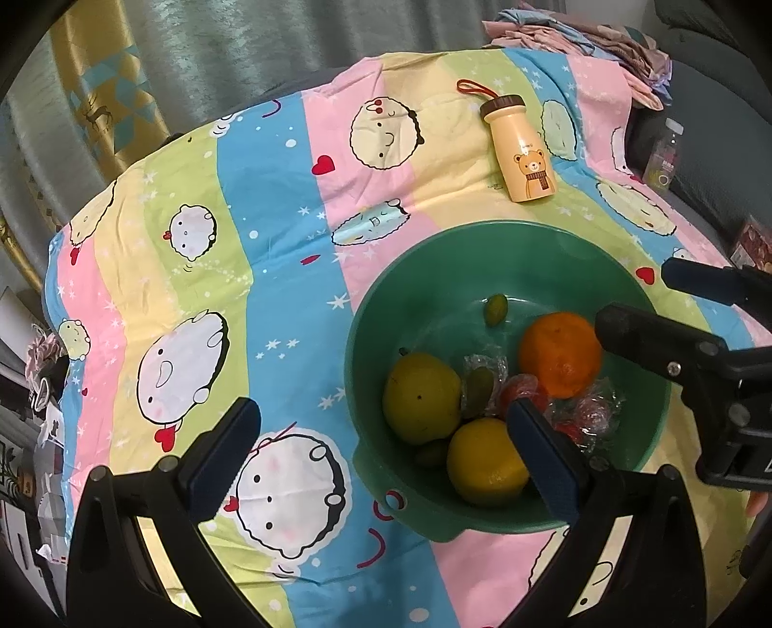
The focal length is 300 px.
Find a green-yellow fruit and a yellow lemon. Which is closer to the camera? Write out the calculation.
Green-yellow fruit: at (422, 393), depth ≈ 17.2 cm
Yellow lemon: at (486, 469), depth ≈ 14.3 cm
Comparison: 14.3 < 17.2
Answer: yellow lemon
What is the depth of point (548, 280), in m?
0.22
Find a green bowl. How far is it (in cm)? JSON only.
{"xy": [424, 304], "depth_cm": 23.4}
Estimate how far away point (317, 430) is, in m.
0.22
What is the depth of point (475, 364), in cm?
19.5
